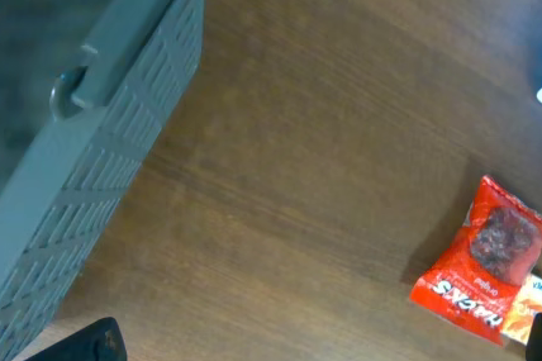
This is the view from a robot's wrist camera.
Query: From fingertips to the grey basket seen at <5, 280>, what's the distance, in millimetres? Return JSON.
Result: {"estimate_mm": 129}
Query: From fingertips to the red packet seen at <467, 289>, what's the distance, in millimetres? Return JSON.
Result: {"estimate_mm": 389}
